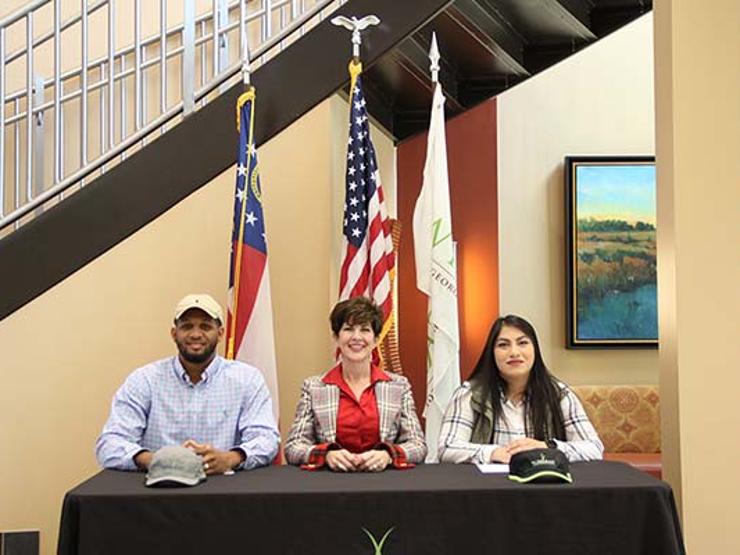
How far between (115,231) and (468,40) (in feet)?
6.86

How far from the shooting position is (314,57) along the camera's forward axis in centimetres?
475

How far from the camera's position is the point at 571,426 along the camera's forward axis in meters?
3.64

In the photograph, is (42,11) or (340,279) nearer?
(340,279)

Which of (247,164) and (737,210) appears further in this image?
(247,164)

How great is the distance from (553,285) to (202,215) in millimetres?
3077

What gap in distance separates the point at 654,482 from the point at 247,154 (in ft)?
7.68

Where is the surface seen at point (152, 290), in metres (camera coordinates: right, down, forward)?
(-1.06, 0.06, 4.75)

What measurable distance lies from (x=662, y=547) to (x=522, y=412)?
930 mm

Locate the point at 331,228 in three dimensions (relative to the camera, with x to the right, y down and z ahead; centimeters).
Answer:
(-19, -24, 482)

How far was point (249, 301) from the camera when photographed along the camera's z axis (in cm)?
436

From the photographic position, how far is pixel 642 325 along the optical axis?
6.85 m

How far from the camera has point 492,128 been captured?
693cm

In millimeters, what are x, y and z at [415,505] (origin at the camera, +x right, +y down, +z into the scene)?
(133, 665, 2860)

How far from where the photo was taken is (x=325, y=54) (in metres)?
4.75

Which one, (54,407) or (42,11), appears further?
(42,11)

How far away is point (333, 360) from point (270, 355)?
48 centimetres

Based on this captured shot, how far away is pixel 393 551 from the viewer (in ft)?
9.38

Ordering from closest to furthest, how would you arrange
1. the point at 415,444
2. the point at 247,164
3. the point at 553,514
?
the point at 553,514, the point at 415,444, the point at 247,164

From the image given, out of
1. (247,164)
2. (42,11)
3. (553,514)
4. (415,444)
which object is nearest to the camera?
(553,514)

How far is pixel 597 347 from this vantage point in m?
6.88

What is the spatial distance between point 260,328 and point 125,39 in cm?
277

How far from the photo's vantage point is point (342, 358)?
12.5 ft
